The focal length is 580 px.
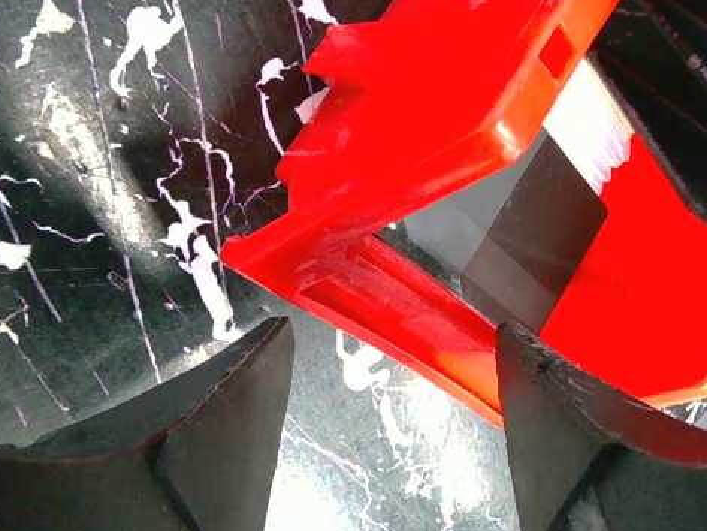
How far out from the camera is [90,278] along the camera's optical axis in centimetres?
13.7

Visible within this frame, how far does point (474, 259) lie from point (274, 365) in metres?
0.094

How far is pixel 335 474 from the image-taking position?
0.630 feet

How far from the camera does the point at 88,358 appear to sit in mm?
142

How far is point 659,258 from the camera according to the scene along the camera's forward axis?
19.1 centimetres

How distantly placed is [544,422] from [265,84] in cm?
10.2

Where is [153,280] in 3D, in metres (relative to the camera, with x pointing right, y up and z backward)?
(-0.048, -0.004, -0.145)

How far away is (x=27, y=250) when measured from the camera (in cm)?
12.9

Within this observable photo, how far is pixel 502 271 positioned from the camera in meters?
0.208

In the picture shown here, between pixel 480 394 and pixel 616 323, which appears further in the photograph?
pixel 616 323

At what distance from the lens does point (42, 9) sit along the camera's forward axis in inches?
4.68

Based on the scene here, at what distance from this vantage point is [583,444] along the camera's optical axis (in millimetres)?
77

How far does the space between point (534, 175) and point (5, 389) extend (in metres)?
0.168

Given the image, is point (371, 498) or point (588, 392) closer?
point (588, 392)

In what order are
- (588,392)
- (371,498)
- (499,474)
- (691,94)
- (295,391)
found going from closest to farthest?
1. (588,392)
2. (691,94)
3. (295,391)
4. (371,498)
5. (499,474)

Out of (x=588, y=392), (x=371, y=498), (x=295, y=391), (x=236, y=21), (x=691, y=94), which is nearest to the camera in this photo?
(x=588, y=392)

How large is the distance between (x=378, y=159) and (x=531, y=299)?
0.440ft

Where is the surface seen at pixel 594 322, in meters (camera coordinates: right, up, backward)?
(0.086, -0.020, -0.202)

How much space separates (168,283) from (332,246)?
0.054 metres

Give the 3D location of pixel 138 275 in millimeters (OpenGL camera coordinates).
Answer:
(-51, -2, -143)

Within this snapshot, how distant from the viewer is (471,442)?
0.738 feet

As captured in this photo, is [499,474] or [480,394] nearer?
[480,394]

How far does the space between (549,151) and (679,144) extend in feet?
0.269
